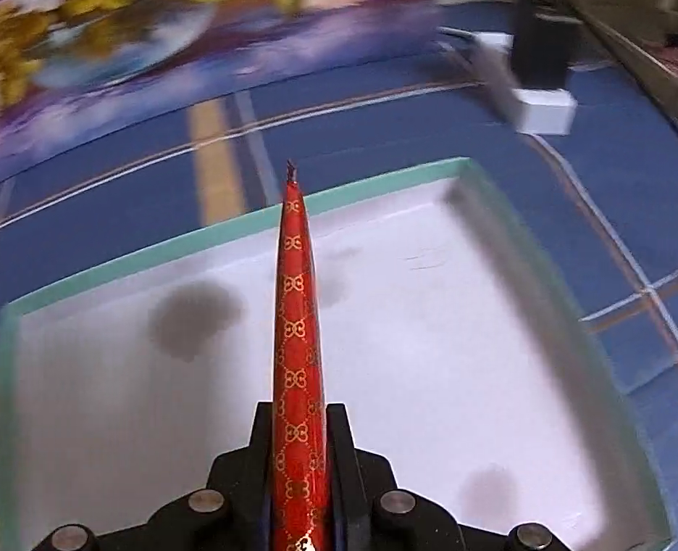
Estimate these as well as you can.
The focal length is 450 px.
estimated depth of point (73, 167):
12.8in
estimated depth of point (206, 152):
12.3in
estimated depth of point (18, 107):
11.7in
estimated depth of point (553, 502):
6.5in
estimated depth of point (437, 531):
2.6in
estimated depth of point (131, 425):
7.7in
